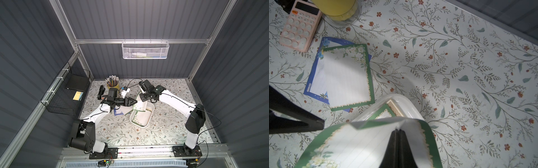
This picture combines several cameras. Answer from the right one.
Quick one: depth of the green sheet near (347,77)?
Estimated at 27.6 centimetres.

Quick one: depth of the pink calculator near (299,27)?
Estimated at 27.9 centimetres.

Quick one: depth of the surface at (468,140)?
Estimated at 26.7 centimetres.

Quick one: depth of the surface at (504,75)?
Estimated at 29.4 centimetres.

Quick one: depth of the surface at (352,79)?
Estimated at 27.6 centimetres.

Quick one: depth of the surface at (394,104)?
Estimated at 26.6 centimetres.

